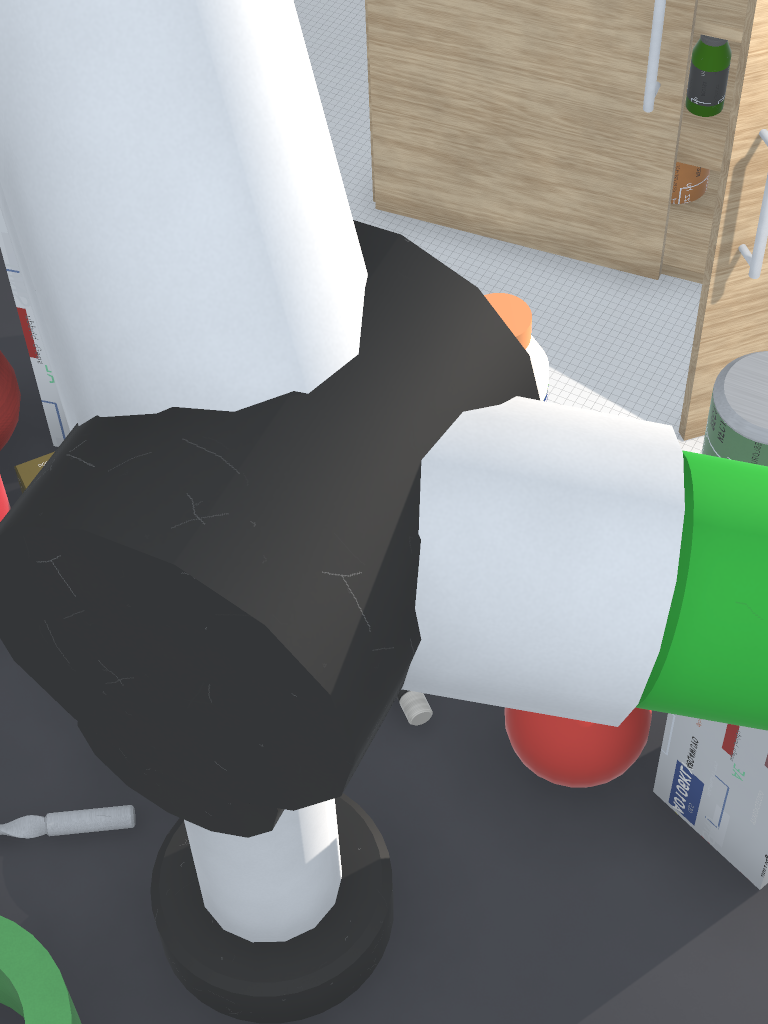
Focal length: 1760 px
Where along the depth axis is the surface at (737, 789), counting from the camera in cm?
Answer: It's 70.8 cm away.
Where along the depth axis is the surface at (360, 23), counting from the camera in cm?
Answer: It's 240.4 cm away.
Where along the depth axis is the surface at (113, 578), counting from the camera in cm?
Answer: It's 28.4 cm away.
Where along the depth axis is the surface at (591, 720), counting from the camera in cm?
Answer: It's 32.3 cm away.
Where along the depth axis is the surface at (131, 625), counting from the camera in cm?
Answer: It's 29.3 cm away.
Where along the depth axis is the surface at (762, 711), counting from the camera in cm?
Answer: It's 32.0 cm away.
